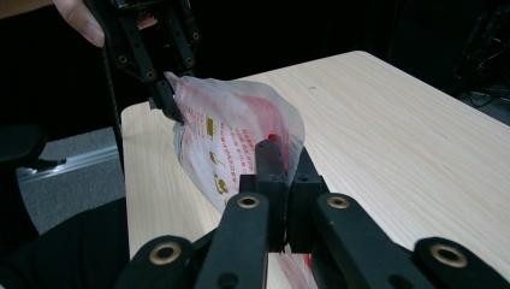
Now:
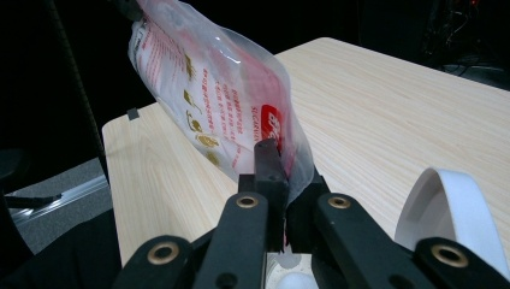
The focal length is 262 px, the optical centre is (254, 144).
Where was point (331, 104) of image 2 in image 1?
[363, 130]
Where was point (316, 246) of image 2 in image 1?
on the gripper
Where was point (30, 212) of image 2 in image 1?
[34, 172]
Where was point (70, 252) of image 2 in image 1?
[75, 240]
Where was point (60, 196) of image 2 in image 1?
[65, 161]
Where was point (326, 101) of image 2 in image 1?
[359, 126]
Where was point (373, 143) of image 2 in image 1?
[405, 185]
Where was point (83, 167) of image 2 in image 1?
[91, 136]
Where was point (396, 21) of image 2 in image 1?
[431, 38]
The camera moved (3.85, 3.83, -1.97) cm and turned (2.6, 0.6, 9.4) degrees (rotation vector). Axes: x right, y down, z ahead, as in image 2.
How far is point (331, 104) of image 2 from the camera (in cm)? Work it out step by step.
Same point in image 1: (363, 130)
Lens distortion: small
Corrected for the turn = (363, 130) rotated by (-2.6, -0.6, -9.4) degrees = (357, 125)
Disparity in x = 357 - 331 = 26 px
Pixels from centre = 357 - 254 = 103 px
Depth = (focal length * move right - pixels from centre * move ahead) / disparity = (262 * 3.85 - 103 * (-1.97)) / 26 = (1008.7 - (-202.91)) / 26 = 1211.61 / 26 = 46.6 cm
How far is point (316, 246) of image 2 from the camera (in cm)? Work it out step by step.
Same point in image 1: it moves with the camera, so can't triangulate
Depth by eye ≈ 7.6 cm
